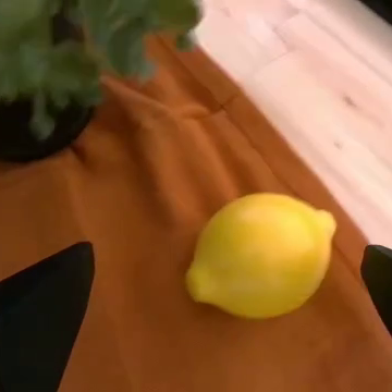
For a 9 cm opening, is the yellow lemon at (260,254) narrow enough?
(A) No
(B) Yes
B

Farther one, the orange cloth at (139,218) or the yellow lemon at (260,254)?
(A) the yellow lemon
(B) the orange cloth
B

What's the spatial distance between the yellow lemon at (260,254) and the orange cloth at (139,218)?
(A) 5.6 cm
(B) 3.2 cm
A

